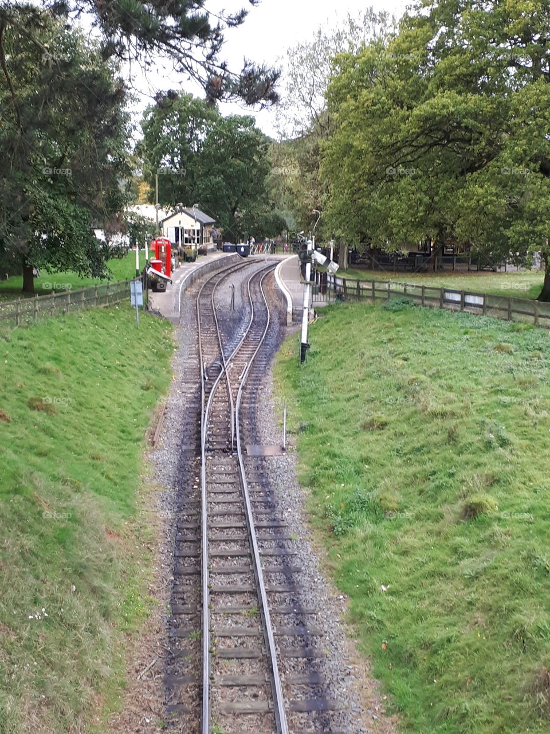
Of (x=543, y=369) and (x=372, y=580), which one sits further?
(x=543, y=369)

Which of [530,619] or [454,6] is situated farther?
[454,6]

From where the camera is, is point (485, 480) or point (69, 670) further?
point (485, 480)

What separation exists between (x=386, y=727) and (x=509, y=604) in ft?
7.91

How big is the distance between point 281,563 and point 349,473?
3612mm

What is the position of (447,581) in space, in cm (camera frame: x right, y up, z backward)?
(281, -350, -1008)

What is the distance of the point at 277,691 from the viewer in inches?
328

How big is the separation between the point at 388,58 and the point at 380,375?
50.3 feet

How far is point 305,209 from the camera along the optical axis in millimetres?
48250

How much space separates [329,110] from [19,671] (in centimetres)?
3711

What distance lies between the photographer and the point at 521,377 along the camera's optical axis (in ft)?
53.4

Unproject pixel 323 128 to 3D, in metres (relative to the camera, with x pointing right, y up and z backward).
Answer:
(3.41, 16.80, -43.53)

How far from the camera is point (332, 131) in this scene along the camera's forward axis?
141 feet

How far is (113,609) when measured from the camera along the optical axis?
1002cm

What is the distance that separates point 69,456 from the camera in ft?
46.5

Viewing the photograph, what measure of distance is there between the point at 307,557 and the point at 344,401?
812 centimetres

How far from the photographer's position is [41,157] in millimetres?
17375

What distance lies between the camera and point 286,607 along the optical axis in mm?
10359

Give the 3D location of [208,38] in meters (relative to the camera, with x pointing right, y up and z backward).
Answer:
(-0.92, 4.52, -8.50)

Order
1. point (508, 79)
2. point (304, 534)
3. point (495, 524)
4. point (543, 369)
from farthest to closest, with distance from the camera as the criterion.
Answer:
point (508, 79) → point (543, 369) → point (304, 534) → point (495, 524)

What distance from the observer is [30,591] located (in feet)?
29.9

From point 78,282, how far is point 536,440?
28.4 metres

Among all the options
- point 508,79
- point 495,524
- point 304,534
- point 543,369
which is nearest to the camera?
point 495,524
